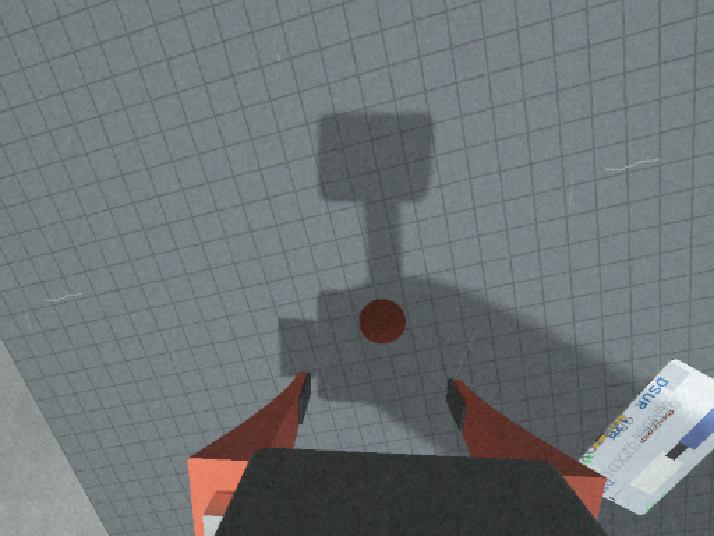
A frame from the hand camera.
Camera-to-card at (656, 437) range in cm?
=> 14.4 centimetres.
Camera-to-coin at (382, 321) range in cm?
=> 13.6 centimetres.
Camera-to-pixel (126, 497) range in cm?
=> 17.3 centimetres.
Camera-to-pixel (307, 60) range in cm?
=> 11.4 centimetres.
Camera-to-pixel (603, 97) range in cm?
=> 11.2 centimetres.
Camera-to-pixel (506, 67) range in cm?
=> 11.1 centimetres.
